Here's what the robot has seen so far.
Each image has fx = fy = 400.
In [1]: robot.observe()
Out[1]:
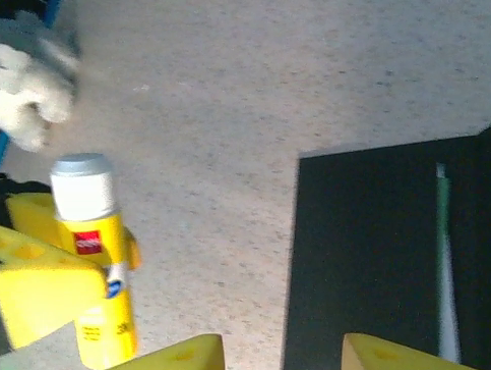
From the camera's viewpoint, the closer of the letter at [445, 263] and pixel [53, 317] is pixel [53, 317].
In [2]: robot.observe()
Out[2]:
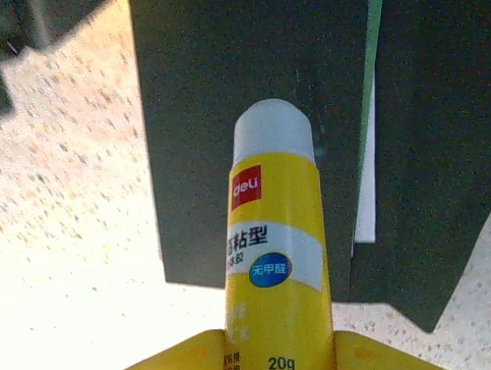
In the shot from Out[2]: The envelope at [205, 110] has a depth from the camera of 19 centimetres.
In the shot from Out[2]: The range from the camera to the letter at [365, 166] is 18 centimetres.
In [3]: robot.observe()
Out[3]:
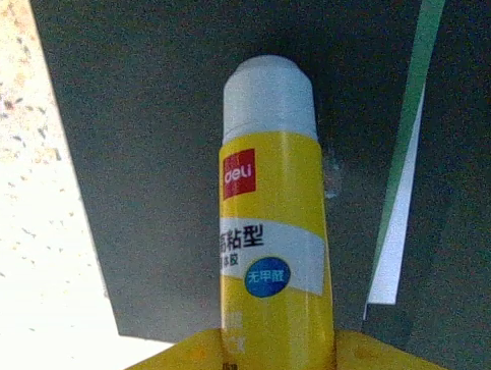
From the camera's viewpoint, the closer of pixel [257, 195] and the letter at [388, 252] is pixel [257, 195].
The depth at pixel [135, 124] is 13 centimetres.
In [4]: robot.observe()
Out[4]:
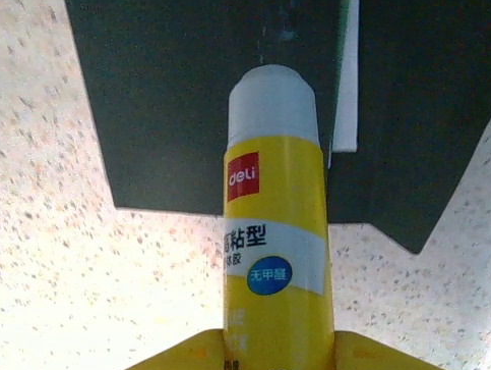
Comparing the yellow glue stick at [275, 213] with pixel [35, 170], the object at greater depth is pixel [35, 170].
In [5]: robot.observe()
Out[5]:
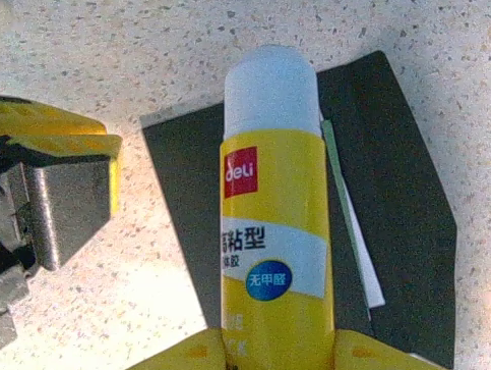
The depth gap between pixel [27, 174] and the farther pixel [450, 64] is 4 centimetres.
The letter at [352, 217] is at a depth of 22 centimetres.
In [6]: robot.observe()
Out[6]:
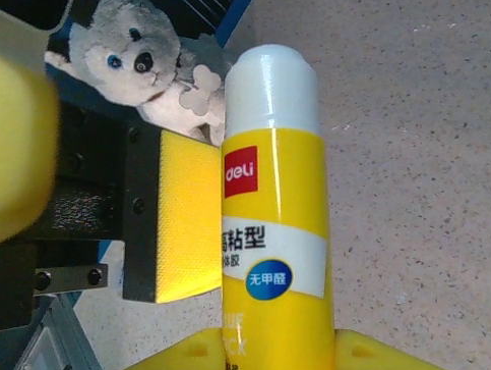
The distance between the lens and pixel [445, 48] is 36 centimetres.
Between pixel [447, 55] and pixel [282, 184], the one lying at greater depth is pixel [447, 55].
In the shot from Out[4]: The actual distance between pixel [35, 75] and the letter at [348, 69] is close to 13 centimetres.
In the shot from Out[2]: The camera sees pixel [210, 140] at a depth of 20 centimetres.
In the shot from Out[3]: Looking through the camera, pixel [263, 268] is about 8 centimetres away.
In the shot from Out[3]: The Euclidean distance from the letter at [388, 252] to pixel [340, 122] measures 5 centimetres.
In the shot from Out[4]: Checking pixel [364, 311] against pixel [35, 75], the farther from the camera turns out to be pixel [364, 311].
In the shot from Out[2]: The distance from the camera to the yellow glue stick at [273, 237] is 9 centimetres.
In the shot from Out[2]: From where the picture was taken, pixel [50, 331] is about 28 centimetres away.
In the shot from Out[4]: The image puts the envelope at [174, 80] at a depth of 17 centimetres.
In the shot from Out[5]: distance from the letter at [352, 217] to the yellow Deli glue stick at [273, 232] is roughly 16 centimetres
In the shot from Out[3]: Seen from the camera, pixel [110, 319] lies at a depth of 18 centimetres.
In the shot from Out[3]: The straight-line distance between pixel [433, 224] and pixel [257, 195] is 7 centimetres.
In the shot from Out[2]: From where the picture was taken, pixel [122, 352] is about 27 centimetres away.
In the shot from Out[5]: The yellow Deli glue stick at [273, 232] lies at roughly 8 centimetres from the camera.
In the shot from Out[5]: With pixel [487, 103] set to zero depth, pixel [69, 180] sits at -3 centimetres.
